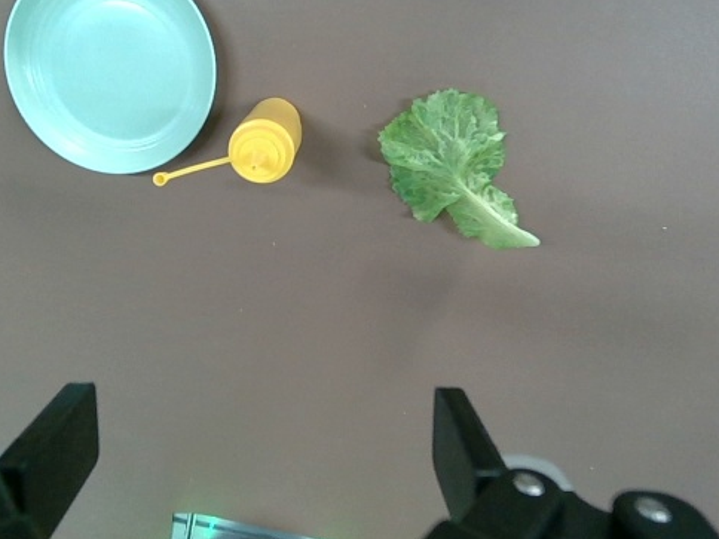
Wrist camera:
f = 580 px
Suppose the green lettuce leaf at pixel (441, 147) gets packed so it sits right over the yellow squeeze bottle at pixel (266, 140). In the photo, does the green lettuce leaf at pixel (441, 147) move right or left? left
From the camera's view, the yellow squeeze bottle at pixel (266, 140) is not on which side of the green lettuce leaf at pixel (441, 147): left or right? right
